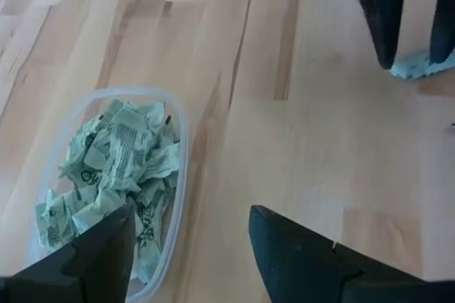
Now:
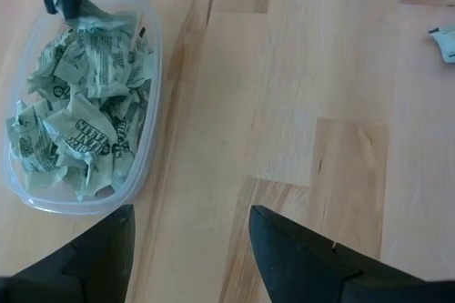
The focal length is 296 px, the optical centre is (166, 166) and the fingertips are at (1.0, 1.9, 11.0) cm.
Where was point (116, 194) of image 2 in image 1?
[148, 285]
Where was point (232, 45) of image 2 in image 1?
[254, 129]
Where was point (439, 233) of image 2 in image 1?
out of view
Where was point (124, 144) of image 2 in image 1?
[148, 231]
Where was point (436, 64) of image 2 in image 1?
out of view
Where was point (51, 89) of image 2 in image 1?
[79, 174]
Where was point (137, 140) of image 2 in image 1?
[163, 224]
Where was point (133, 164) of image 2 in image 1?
[163, 248]
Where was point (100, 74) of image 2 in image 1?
[118, 166]
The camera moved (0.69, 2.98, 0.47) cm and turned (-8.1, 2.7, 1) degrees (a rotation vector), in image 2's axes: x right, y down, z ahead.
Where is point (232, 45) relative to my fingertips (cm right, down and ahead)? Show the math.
In image 1: (254, 129)
Lens distortion: small
Corrected for the turn = (254, 129) rotated by (8.1, -2.7, -1) degrees = (240, 85)
Disparity in y = 85 - 45 = 40 px
Pixels from centre = 85 - 166 = -81 px
Depth = (focal length * move down - pixels from centre * move ahead) / disparity = (296 * 2.98 - (-81) * 0.47) / 40 = (882.08 - (-38.07)) / 40 = 920.15 / 40 = 23.0 cm
Right of the camera = (x - centre x) * depth / focal length = (232 - 166) * 23.0 / 296 = 5.1 cm
Down from the camera = (y - centre y) * depth / focal length = (45 - 166) * 23.0 / 296 = -9.4 cm
Offset = (right, down, depth) - fingertips = (5.1, -9.4, 23.0) - (1.0, 1.9, 11.0) = (4.1, -11.3, 12.0) cm
Between the fingers? no
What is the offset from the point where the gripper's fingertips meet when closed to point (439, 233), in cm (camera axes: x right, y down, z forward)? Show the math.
In image 1: out of view, so can't triangulate
Estimated depth ≈ 16.9 cm
Right of the camera ≈ 15.8 cm
Down from the camera ≈ 3.9 cm
Offset = (right, down, depth) - fingertips = (15.8, 3.9, 16.9) - (1.0, 1.9, 11.0) = (14.8, 2.0, 5.9) cm
Between the fingers? no
